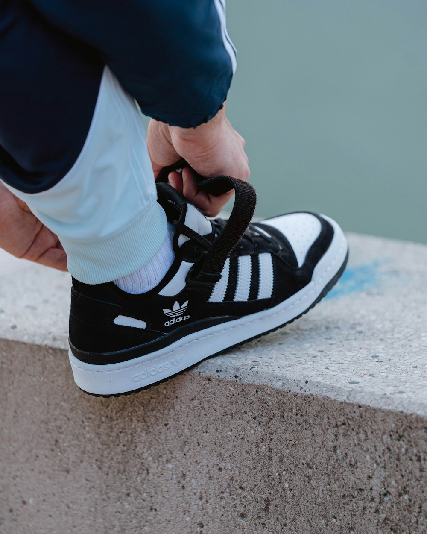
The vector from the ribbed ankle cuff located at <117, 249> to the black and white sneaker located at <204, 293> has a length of 12cm.
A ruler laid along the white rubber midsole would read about 27cm.
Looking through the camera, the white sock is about 64cm away.
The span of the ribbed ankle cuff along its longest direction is 9cm.
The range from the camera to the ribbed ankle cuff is 60cm.
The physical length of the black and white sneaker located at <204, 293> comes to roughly 27cm.
